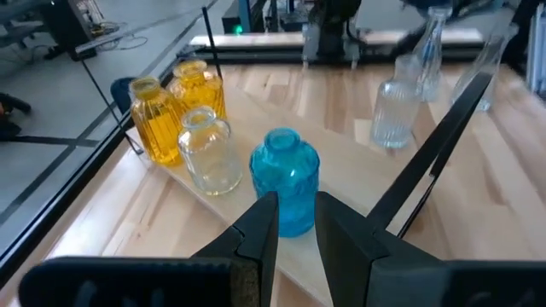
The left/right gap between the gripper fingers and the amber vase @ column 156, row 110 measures one hundred fifty-three millimetres to the left.
